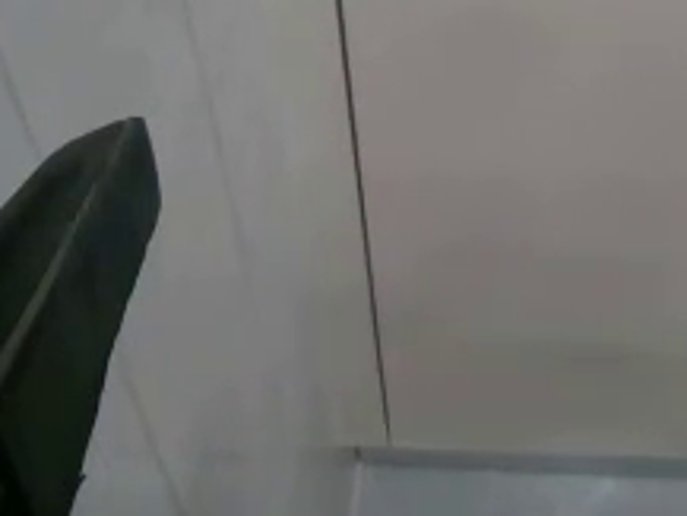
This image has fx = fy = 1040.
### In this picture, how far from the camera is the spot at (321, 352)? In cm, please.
64.4 centimeters

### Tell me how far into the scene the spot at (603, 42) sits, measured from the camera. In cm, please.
45.7 centimeters

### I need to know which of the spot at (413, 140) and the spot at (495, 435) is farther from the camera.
The spot at (495, 435)

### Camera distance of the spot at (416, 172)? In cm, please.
53.5 centimeters

